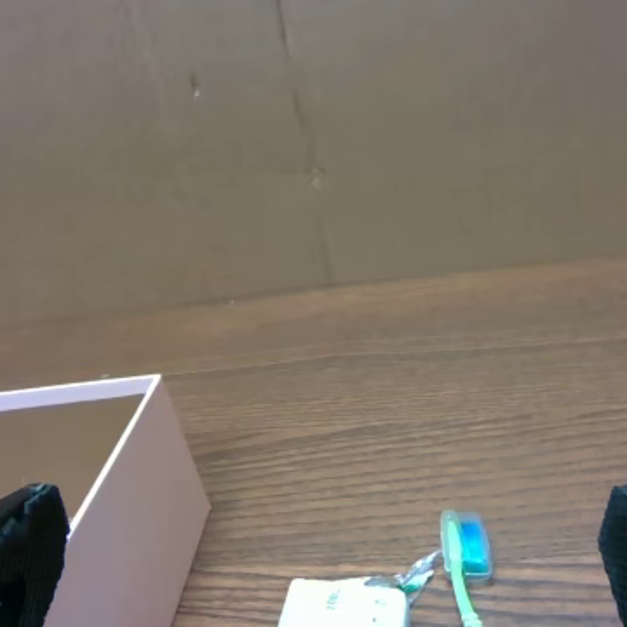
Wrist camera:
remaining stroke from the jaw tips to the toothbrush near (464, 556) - 5 inches.
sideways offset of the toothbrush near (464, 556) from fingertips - Right 3 inches.
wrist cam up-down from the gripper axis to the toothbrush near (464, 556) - Down 6 inches.
